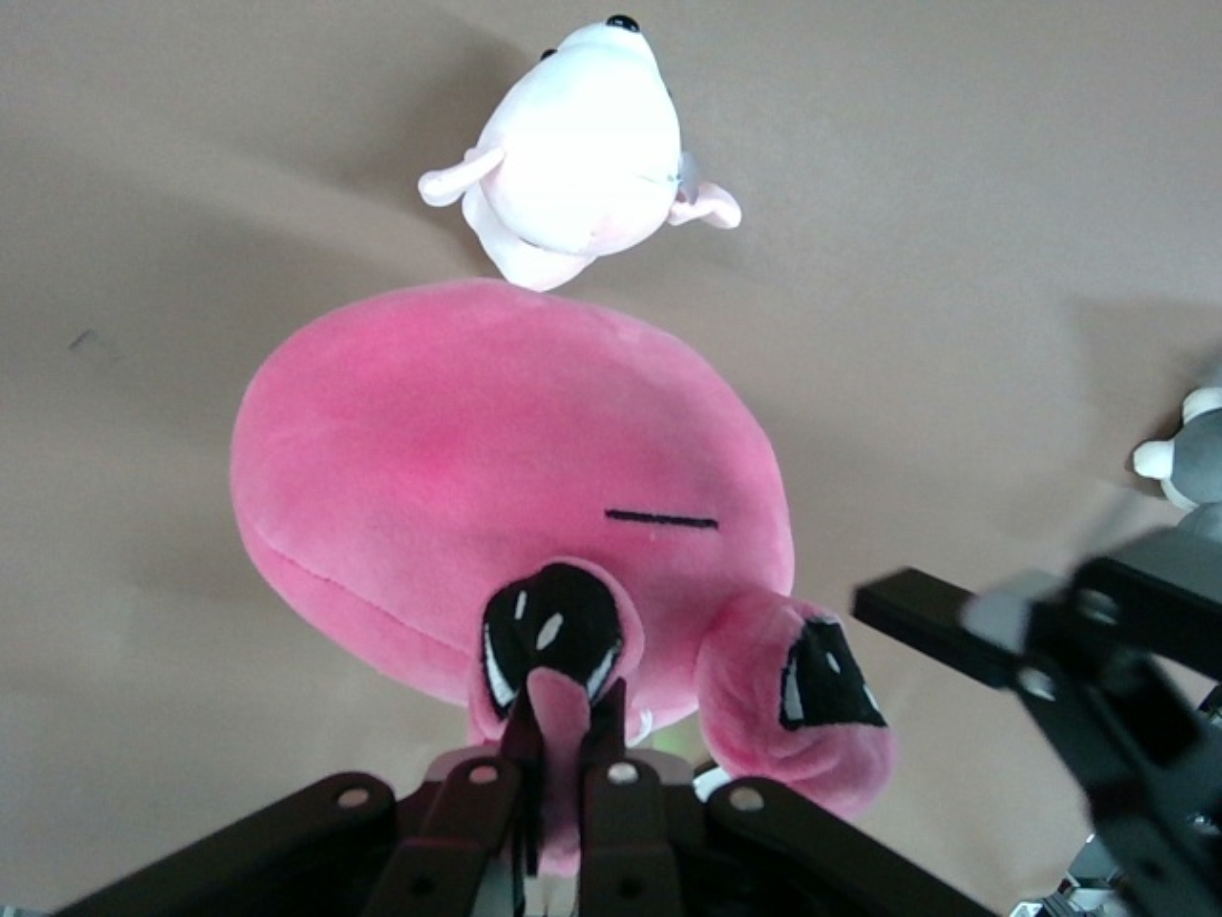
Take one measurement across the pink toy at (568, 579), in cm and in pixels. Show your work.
Physical size ≈ 11.7 cm
Edges: (448, 700), (743, 407)
Size in the image = sqrt((743 - 448)^2 + (700 - 407)^2) = 416 px
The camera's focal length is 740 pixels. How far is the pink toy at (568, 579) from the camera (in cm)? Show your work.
Distance from the camera = focal length * physical size / size in the image = 740 * 11.7 / 416 = 20.8 cm
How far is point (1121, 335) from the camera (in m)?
0.697
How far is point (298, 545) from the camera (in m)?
0.207
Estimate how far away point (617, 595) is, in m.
0.161
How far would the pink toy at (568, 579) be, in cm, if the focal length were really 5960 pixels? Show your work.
Distance from the camera = focal length * physical size / size in the image = 5960 * 11.7 / 416 = 167.6 cm
